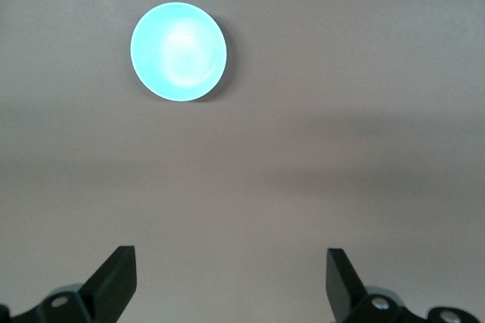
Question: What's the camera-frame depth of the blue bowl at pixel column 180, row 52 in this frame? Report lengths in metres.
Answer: About 0.438 metres from the camera.

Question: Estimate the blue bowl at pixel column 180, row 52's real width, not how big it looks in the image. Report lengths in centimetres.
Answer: About 12.3 centimetres, judging by the image.

